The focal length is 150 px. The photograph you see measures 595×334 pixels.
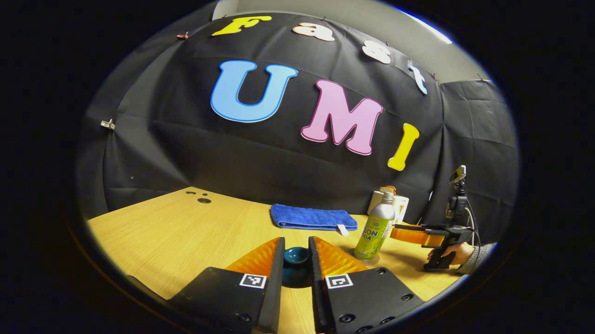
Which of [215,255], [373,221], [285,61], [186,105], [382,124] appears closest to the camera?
[215,255]

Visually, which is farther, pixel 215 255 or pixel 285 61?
pixel 285 61

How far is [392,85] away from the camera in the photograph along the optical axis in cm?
67.1

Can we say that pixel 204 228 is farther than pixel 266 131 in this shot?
No

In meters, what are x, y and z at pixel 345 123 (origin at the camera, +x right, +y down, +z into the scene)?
(0.208, -0.250, 0.655)

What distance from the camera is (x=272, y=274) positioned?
0.220 ft

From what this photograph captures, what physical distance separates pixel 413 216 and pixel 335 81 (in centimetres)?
107.5

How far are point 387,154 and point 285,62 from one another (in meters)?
0.75

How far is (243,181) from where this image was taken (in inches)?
24.67

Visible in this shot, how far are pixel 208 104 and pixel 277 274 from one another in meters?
0.68

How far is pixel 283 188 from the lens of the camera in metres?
0.67

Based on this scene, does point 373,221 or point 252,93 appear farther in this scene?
point 252,93

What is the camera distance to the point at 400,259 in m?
0.28

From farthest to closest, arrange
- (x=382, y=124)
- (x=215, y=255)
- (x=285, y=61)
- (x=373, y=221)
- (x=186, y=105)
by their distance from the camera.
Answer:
(x=382, y=124), (x=285, y=61), (x=186, y=105), (x=373, y=221), (x=215, y=255)

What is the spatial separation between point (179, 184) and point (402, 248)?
0.97m

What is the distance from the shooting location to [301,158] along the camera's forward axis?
651 mm

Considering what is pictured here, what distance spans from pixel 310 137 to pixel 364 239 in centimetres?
49.8

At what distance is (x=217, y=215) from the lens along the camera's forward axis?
0.41 metres

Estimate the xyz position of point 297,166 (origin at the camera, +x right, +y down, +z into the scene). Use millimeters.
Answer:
(-16, -18, 654)

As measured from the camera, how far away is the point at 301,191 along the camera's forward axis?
0.68 meters

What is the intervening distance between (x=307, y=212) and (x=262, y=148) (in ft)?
1.15

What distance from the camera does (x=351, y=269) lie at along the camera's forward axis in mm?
70

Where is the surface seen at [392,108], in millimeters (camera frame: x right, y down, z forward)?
(535, -410, 687)
